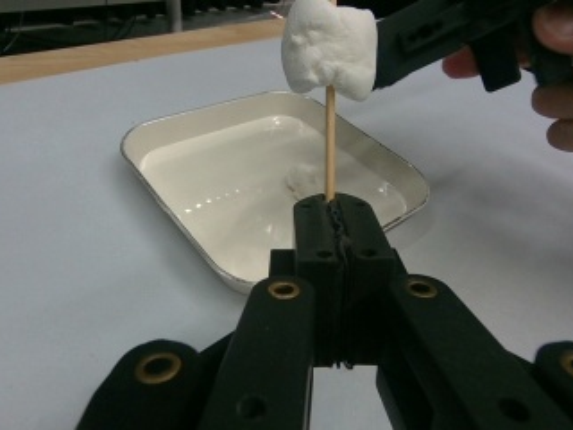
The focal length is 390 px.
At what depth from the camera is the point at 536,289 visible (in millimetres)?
216

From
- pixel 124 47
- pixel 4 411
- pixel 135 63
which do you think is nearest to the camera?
pixel 4 411

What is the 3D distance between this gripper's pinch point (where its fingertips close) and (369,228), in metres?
0.04

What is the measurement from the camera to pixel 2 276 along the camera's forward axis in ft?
0.59

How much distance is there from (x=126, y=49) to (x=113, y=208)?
0.27m

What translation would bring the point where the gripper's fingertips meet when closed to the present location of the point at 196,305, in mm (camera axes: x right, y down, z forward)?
(-53, 35, 69)

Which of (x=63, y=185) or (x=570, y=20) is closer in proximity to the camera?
(x=570, y=20)

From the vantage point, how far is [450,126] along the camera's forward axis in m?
0.34

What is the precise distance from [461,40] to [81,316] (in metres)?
0.20

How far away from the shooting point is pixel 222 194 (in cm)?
23.7

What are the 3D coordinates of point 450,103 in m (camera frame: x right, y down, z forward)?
(0.158, -0.108, 0.373)

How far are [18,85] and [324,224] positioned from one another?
32.3 centimetres

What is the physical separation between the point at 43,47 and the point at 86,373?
191.9cm

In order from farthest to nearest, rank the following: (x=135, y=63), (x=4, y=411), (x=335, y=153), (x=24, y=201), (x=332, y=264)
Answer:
(x=135, y=63), (x=335, y=153), (x=24, y=201), (x=4, y=411), (x=332, y=264)

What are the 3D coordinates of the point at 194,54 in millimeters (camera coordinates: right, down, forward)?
(-90, -156, 378)

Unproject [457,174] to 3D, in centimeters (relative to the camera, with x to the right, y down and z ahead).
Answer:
(12.8, -3.0, 28.8)

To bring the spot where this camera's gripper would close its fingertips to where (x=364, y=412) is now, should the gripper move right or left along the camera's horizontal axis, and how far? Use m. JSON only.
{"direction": "right", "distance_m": 0.020}

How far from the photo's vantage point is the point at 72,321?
6.64 inches

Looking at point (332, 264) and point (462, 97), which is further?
point (462, 97)

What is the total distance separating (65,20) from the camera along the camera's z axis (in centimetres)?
176.5

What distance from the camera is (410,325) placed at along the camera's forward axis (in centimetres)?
5.8

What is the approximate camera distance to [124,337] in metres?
0.17

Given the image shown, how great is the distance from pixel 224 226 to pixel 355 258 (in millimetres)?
156

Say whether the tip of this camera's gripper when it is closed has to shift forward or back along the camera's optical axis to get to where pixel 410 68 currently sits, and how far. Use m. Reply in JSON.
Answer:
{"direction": "forward", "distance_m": 0.049}

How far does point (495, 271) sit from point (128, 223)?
209 millimetres

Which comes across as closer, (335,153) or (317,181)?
(317,181)

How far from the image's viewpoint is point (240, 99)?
0.29 metres
